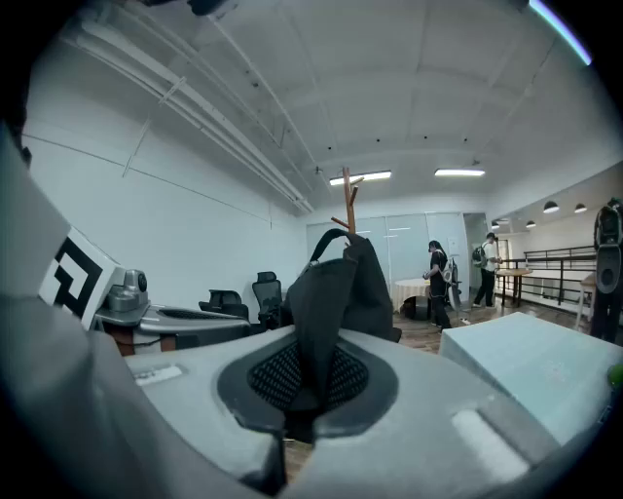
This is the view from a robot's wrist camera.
Given the point at (318, 217) and the wooden coat rack, return the one closer to the camera.
the wooden coat rack
Straight-line distance, the point at (448, 227) to the point at (427, 157)?
roughly 1.8 m
